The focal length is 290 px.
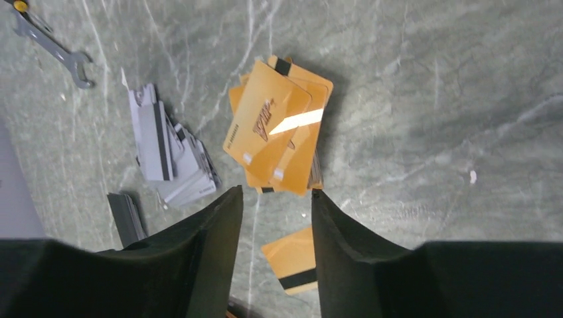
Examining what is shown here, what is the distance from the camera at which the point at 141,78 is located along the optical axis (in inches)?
12.78

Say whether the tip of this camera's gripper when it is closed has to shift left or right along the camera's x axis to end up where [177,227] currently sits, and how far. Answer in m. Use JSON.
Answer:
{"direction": "left", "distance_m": 0.030}

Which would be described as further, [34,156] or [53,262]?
[34,156]

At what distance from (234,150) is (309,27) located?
11.5 cm

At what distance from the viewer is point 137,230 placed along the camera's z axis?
1.297ft

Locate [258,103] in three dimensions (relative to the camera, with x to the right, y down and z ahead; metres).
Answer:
(-0.022, -0.042, 0.223)

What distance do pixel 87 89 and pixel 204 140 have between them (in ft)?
0.727

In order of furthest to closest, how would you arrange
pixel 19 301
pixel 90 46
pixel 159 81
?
1. pixel 90 46
2. pixel 159 81
3. pixel 19 301

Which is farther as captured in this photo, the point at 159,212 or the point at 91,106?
the point at 91,106

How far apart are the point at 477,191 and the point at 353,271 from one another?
0.533ft

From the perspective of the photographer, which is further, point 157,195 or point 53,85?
point 53,85

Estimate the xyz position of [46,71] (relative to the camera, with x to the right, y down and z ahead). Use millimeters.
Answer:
(-378, -135, 449)

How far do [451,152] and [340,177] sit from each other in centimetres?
7.7

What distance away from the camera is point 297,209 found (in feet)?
0.825

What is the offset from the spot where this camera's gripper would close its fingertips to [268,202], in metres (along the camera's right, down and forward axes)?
(-0.011, 0.023, 0.118)

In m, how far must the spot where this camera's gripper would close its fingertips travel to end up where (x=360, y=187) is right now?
0.089

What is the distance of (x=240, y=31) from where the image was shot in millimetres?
238

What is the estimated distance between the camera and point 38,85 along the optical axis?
477 millimetres

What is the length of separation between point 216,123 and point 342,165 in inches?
5.18

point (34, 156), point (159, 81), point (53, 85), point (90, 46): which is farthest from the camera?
point (34, 156)

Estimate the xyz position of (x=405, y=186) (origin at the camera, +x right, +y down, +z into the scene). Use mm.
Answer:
(81, 20, 197)

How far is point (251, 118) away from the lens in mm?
230

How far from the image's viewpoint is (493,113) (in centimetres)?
16.1

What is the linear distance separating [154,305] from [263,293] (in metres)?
0.272

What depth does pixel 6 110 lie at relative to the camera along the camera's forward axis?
23.39 inches

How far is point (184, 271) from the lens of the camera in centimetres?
6.4

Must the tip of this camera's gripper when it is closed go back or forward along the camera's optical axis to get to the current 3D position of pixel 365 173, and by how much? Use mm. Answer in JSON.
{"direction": "forward", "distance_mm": 61}
